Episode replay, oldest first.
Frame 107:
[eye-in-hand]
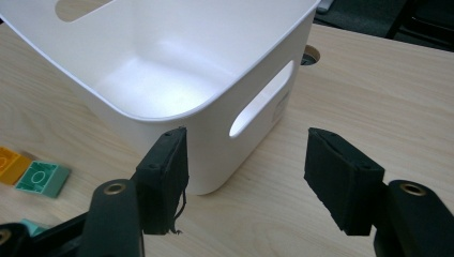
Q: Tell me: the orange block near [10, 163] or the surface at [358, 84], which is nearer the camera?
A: orange block near [10, 163]
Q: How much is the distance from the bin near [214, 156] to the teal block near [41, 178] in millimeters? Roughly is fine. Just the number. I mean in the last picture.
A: 204
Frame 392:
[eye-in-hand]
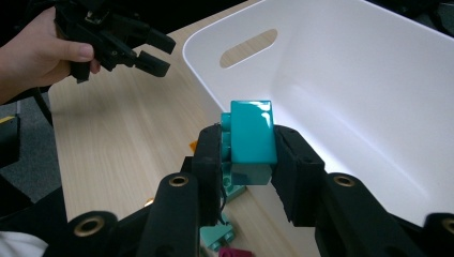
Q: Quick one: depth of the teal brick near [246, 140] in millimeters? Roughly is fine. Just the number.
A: 94
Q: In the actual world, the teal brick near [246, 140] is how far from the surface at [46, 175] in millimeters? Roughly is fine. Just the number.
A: 1236
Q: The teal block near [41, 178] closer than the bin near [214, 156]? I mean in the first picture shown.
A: Nope
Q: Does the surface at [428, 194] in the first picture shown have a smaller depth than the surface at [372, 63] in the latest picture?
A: Yep
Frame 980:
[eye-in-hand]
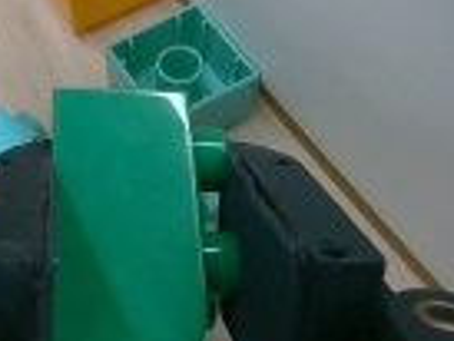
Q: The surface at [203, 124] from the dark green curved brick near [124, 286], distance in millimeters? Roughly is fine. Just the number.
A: 116
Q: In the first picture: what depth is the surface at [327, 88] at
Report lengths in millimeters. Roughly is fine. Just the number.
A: 312
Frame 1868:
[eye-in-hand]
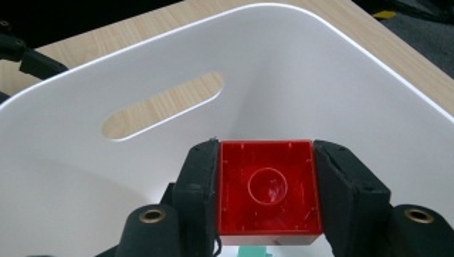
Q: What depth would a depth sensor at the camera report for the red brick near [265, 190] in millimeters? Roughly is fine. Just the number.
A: 96
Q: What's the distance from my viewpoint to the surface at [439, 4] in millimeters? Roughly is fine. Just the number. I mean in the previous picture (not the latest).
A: 134
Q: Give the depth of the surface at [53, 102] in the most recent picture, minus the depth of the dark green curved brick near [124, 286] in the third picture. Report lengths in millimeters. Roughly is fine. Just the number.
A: 65
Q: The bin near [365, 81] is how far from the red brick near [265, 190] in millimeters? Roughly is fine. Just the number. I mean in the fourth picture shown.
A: 97
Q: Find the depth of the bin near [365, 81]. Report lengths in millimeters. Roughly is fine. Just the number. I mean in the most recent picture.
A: 159
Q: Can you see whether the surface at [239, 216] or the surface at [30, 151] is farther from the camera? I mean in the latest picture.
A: surface at [30, 151]
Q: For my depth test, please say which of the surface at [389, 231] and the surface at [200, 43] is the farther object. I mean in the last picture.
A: surface at [200, 43]
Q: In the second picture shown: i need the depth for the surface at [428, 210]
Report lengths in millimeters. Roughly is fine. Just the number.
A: 241
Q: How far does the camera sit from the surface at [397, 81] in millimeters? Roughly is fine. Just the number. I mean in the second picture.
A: 233
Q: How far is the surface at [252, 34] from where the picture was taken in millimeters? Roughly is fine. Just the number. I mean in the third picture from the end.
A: 263
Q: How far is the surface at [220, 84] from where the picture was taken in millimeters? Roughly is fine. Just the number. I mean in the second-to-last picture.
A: 214
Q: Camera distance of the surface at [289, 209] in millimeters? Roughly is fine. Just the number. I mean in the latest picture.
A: 93
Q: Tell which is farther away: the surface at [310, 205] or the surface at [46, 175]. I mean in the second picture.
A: surface at [46, 175]
